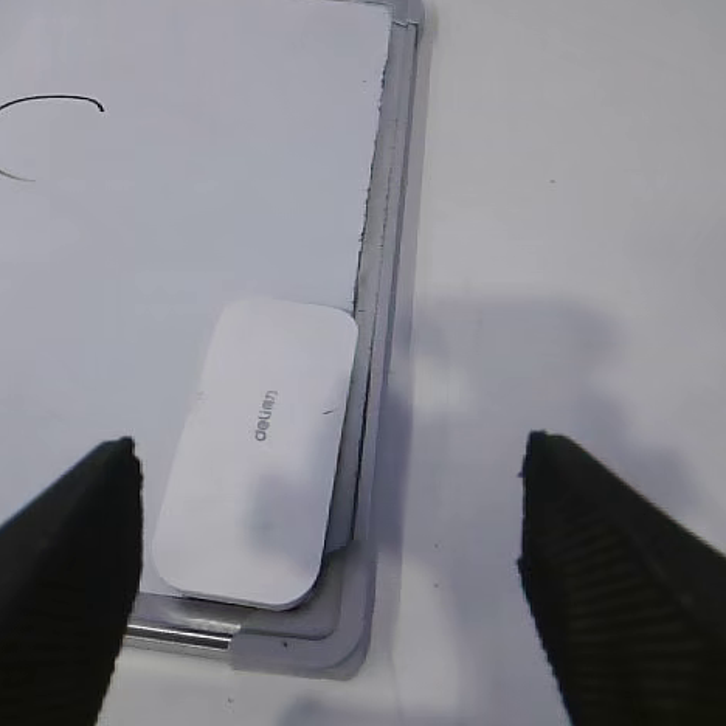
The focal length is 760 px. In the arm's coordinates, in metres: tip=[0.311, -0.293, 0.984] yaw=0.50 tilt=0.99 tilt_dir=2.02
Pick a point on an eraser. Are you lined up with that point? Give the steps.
Eraser: at (255, 445)
Where the gripper would land if it went straight down: (287, 659)
Error right in the picture ≈ -0.014 m
Error up in the picture ≈ 0.072 m
Picture right, in the arm's axes = (cos(yaw), sin(yaw)) = (cos(0.50), sin(0.50)) = (0.878, 0.479)
Picture up, in the arm's axes = (-sin(yaw), cos(yaw)) = (-0.479, 0.878)
Move = error right · picture right + error up · picture up = -0.014 · (0.878, 0.479) + 0.072 · (-0.479, 0.878) = (-0.047, 0.057) m
Goal = tip + move = (0.311, -0.293) + (-0.047, 0.057) = (0.264, -0.236) m
Length of the move = √((-0.047)² + 0.057²) = 0.074 m
Lined up (within 0.02 m)? 0.074 ≥ 0.02, so no
